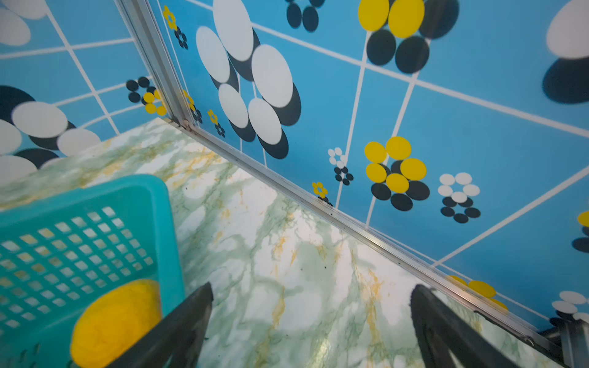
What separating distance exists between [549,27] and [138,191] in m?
0.34

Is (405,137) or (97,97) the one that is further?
(97,97)

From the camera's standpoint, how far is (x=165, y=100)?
0.45 meters

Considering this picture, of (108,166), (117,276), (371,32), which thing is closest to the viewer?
(371,32)

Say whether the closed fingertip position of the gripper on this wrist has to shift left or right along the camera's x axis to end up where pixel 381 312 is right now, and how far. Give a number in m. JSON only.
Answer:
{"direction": "right", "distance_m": 0.076}

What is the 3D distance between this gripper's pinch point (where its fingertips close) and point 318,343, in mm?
143

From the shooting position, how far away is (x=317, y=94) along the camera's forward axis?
0.26m

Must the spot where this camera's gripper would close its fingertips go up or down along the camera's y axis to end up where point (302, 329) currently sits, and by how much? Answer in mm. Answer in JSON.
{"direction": "down", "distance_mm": 91}

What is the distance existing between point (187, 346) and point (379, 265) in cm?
22.0

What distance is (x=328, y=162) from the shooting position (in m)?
0.31

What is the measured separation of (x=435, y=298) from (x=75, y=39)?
55.0 centimetres

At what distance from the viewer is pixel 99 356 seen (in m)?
0.14

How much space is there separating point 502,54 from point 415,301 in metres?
0.18

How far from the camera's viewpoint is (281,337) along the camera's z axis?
0.653ft

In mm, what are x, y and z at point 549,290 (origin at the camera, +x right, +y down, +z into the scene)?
(256, 115, 220)

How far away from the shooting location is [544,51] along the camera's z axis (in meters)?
0.14

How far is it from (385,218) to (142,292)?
285 mm

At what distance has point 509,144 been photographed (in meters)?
0.18

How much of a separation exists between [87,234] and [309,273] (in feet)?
0.72

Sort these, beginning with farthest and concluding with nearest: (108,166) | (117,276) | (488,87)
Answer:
(108,166) → (117,276) → (488,87)

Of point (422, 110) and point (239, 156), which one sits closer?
point (422, 110)

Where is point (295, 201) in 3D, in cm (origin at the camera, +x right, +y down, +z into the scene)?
(-2.2, 3.3, 30.9)

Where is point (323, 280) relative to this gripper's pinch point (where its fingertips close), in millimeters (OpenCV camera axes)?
(16, 60, 141)

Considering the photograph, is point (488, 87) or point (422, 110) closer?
point (488, 87)

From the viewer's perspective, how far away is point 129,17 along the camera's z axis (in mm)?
354

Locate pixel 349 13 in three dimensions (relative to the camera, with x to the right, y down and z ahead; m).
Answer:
(0.036, -0.146, 0.193)

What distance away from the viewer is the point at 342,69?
0.23 m
